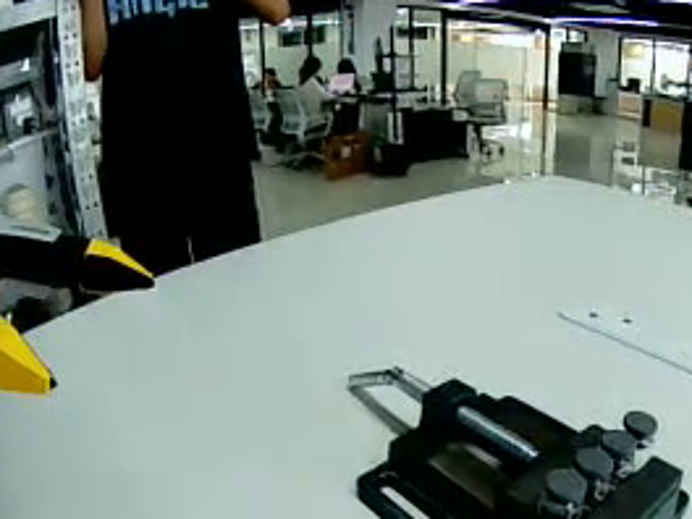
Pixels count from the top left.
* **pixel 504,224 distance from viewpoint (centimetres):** 81
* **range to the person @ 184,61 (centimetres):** 110
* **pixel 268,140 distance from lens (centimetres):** 542
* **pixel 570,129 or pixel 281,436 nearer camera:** pixel 281,436
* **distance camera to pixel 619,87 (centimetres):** 536
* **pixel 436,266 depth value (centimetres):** 65
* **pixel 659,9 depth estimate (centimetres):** 490
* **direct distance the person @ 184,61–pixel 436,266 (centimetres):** 78
